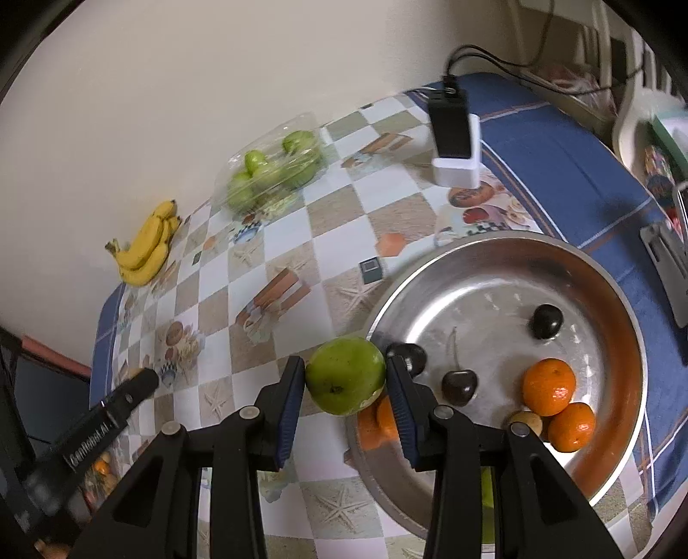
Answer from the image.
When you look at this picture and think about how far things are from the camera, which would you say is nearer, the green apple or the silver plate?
The green apple
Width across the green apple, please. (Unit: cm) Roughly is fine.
4 cm
